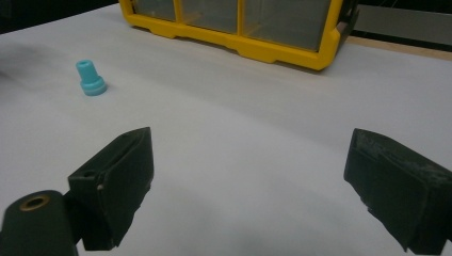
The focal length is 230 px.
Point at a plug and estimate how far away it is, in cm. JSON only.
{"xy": [89, 78], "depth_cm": 26.6}
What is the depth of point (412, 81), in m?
0.29
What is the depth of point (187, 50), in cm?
36.8
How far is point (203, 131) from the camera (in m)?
0.23
